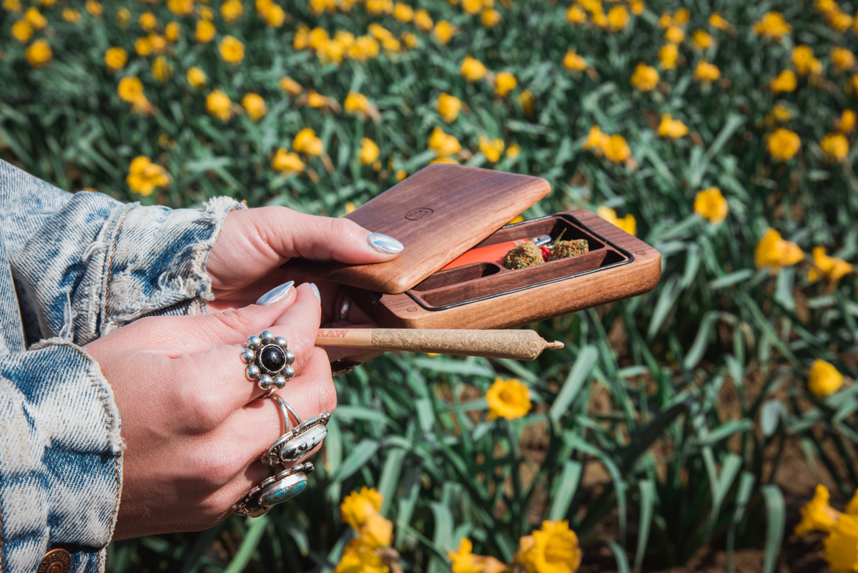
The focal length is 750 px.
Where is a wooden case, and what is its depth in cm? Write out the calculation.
Pixel: (483, 282)
Edges: (290, 262), (658, 262)
Size in pixels = 658 − 290 = 368 px
True size ≈ 17.1 cm
Distance from the camera = focal length × true size / size in pixels = 750 × 17.1 / 368 = 34.9 cm
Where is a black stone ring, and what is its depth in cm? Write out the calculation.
Pixel: (267, 360)
Edges: (257, 336), (280, 388)
Size in pixels = √((280 − 257)² + (388 − 336)²) = 57 px
True size ≈ 2.2 cm
Distance from the camera = focal length × true size / size in pixels = 750 × 2.2 / 57 = 28.9 cm
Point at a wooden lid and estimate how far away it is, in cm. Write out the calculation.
Pixel: (432, 222)
Edges: (290, 268), (540, 179)
Size in pixels = √((540 − 290)² + (268 − 179)²) = 265 px
True size ≈ 12.9 cm
Distance from the camera = focal length × true size / size in pixels = 750 × 12.9 / 265 = 36.5 cm
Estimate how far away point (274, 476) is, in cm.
29.8
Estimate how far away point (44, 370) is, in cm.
25.8
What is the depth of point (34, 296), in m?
0.339
